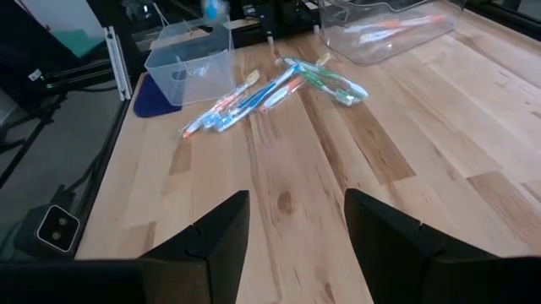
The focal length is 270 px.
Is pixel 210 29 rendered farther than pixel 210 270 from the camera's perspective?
Yes

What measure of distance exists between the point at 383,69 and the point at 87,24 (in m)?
3.931

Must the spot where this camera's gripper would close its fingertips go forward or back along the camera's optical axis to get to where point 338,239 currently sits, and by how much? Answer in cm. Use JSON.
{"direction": "forward", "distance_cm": 16.4}

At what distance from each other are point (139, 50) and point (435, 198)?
623 millimetres

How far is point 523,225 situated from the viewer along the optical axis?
0.252 m

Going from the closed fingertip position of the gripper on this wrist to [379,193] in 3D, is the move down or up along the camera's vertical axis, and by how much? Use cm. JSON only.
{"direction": "down", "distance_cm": 2.8}

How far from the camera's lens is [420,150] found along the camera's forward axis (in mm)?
334

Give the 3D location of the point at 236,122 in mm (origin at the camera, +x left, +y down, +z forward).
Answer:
(64, -46, 436)

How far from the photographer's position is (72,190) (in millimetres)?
370

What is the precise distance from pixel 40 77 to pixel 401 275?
0.833 metres

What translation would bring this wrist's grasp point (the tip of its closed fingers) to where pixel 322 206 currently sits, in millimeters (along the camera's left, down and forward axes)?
(-40, 42, 194)

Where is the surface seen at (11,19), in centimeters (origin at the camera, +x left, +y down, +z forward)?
(232.9, -115.8, 239.3)

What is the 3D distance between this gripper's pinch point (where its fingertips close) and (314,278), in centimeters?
17.3

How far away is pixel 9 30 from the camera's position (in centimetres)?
235.0

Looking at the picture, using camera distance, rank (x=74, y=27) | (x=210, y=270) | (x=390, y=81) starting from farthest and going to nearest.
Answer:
1. (x=74, y=27)
2. (x=390, y=81)
3. (x=210, y=270)

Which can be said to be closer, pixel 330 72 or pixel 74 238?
pixel 74 238

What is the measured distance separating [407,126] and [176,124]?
35.8 cm

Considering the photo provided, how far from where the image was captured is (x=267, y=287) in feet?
0.827

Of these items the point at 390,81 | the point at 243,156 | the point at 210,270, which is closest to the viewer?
the point at 210,270

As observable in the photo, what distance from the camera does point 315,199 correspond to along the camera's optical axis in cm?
31.1

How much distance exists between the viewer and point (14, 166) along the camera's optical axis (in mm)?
454

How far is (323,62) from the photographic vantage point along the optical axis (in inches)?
20.24

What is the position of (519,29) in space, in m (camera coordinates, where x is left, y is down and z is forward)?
(-0.429, -0.217, 0.482)

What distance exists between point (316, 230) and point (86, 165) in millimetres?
366

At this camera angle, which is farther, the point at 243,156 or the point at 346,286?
the point at 243,156

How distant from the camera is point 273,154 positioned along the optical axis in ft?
1.223

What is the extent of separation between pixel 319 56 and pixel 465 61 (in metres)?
0.247
